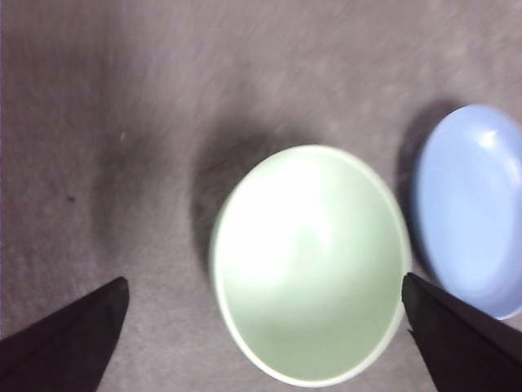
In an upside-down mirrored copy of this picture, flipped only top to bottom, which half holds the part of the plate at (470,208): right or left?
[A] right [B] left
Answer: [A] right
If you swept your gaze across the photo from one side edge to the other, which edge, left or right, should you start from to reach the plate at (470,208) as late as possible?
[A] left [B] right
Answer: [A] left
